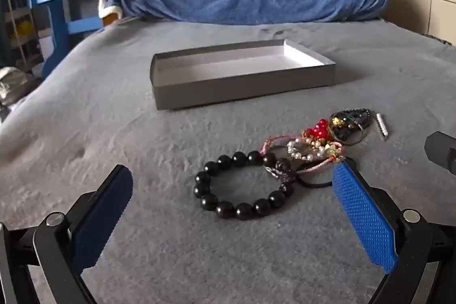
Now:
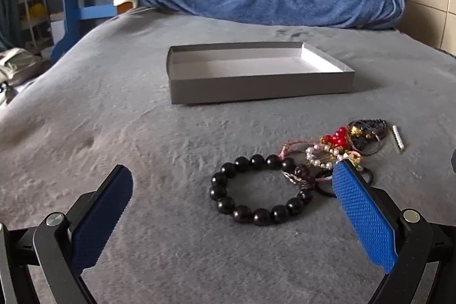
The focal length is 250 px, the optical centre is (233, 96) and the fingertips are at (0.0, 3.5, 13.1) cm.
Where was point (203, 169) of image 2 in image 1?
[188, 169]
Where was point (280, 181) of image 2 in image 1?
[263, 176]
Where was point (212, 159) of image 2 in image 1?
[196, 160]
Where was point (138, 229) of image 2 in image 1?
[128, 230]
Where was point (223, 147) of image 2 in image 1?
[207, 147]
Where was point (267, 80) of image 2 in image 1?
[245, 79]
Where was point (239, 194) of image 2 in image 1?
[223, 191]
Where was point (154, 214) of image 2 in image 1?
[142, 215]
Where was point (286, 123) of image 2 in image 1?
[268, 119]
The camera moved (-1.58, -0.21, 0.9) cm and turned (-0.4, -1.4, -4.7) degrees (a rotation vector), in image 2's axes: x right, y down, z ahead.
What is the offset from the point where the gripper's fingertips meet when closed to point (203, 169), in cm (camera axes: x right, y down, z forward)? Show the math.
Match in image 1: (188, 169)
Lens distortion: too large to triangulate
Depth by eye ≈ 22.8 cm
Right of the camera ≈ -2.8 cm
Down from the camera ≈ 6.9 cm
From the fingertips = (right, down, depth) − fingertips = (-2.8, 6.9, 22.8) − (0.0, 3.5, 13.1) = (-2.8, 3.4, 9.7) cm
Would the fingertips close on that exact spot? no
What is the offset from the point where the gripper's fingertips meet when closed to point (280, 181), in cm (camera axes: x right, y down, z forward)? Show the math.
Match in image 1: (263, 176)
Lens distortion: too large to triangulate
Depth by eye ≈ 21.3 cm
Right of the camera ≈ 4.3 cm
Down from the camera ≈ 7.7 cm
From the fingertips = (right, down, depth) − fingertips = (4.3, 7.7, 21.3) − (0.0, 3.5, 13.1) = (4.3, 4.2, 8.2) cm
Would the fingertips close on that exact spot? no
